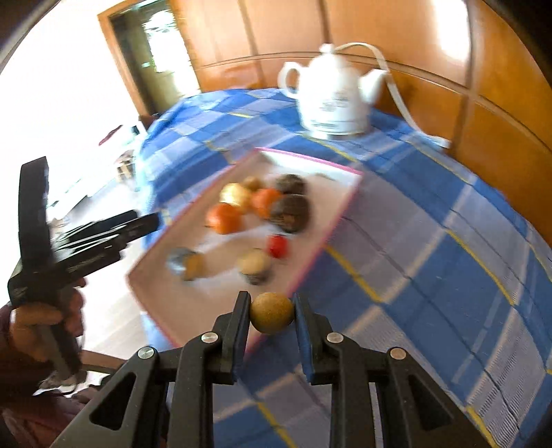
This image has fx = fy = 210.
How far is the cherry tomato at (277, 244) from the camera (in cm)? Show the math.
True span ≈ 2.5 cm
Edge pixels: (277, 234), (277, 258)
Span in pixels = 258 − 234 = 24 px
Depth = focal length × true span ÷ span in pixels = 210 × 2.5 ÷ 24 = 21.9 cm
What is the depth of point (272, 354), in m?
0.180
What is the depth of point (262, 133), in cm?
42.2
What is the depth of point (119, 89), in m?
1.548
